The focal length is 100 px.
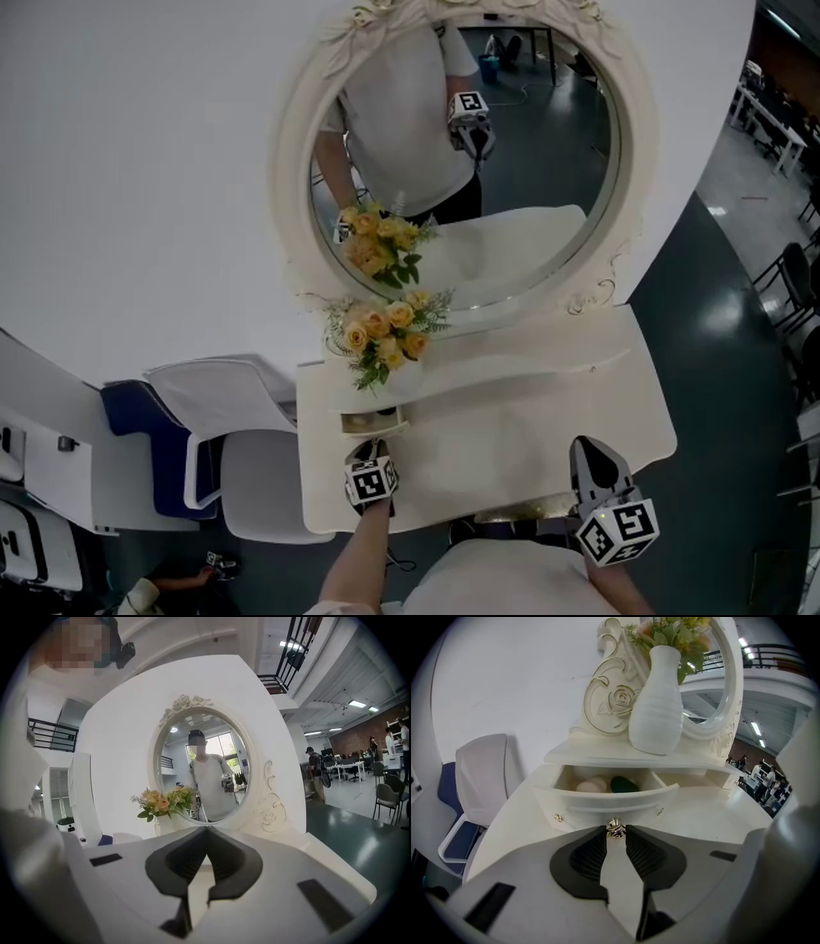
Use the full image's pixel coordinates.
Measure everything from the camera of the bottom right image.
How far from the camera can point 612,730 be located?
0.722 ft

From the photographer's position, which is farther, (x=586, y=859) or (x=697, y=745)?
(x=697, y=745)

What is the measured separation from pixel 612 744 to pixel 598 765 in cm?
8.5

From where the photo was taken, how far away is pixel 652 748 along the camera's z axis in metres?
0.160

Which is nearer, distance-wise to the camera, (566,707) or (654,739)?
(654,739)

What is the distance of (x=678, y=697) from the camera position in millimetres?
114

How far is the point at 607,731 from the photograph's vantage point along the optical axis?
22.0 centimetres

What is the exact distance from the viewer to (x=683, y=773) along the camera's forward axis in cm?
32.4

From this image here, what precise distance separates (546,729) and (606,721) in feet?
0.537

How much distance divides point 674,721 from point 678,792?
0.179 meters

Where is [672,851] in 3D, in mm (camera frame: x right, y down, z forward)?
(39, 48, 52)

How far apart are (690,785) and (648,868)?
12.04 inches

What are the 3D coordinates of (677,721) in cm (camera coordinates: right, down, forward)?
(10.1, -9.6, 12.9)

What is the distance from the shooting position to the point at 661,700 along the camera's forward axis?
0.117m

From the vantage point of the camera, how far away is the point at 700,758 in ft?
0.760

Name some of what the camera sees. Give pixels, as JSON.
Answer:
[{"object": "drawer", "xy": [603, 804]}]

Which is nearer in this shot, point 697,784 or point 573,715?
point 573,715

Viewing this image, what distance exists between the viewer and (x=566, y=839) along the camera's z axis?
2.69 inches
